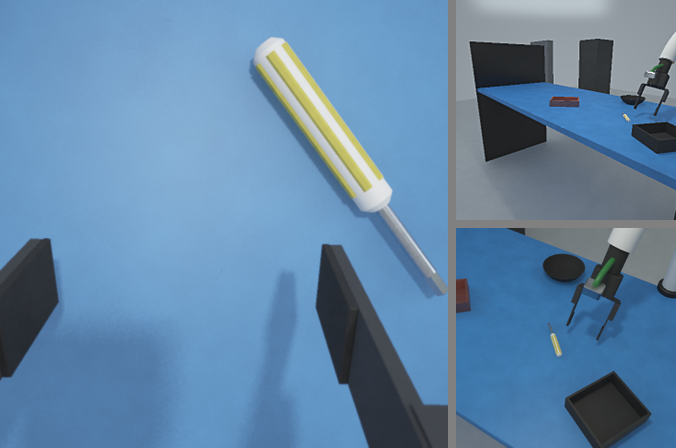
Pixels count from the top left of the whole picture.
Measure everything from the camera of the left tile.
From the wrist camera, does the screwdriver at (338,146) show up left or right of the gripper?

Right.

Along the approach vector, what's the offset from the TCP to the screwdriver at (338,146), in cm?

4 cm.

